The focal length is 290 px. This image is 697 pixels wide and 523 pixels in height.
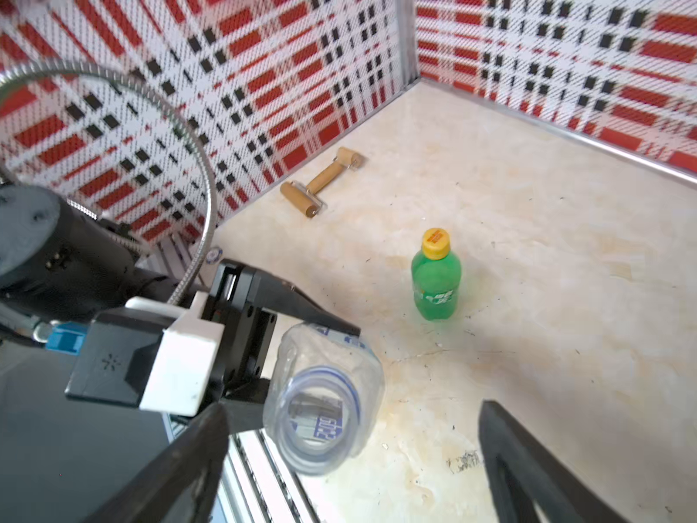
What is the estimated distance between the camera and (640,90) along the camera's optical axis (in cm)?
48.0

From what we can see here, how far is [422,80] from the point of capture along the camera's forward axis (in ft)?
2.661

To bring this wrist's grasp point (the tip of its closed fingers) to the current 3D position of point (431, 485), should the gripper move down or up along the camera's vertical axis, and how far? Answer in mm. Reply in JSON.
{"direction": "down", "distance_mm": 191}

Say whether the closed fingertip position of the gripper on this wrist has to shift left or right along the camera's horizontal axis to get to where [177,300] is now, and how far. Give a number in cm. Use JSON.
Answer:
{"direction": "left", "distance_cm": 11.8}

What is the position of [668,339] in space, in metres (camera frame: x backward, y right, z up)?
(-0.355, 0.397, -0.090)

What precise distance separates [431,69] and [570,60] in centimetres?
34.8

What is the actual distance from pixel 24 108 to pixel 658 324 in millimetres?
926

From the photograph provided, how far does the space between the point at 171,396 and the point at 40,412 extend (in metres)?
0.634

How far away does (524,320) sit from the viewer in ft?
1.332

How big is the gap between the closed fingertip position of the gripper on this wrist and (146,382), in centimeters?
8.3

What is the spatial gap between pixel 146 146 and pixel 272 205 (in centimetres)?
25.2

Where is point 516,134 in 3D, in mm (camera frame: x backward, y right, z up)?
(-598, 351, 245)

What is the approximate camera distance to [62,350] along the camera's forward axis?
0.392 feet

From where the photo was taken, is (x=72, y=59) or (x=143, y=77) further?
(x=143, y=77)

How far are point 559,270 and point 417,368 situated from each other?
253 mm

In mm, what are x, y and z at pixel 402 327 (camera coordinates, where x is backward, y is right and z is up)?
(-443, 83, -92)

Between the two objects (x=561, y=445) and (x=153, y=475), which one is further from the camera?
(x=561, y=445)

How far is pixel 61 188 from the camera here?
52.1 centimetres

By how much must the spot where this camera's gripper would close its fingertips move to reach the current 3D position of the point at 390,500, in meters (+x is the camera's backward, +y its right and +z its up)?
(-0.245, 0.046, -0.207)

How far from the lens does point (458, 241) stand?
49.8 centimetres

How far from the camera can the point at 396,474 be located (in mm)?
351

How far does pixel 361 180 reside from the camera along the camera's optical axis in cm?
63.4

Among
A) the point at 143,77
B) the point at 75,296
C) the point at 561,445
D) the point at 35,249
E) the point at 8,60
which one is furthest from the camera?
the point at 143,77

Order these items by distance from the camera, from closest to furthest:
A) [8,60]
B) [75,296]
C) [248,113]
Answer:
[75,296] < [8,60] < [248,113]

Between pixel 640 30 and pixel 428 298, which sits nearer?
pixel 428 298

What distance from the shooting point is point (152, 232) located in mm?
658

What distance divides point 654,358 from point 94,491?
758 millimetres
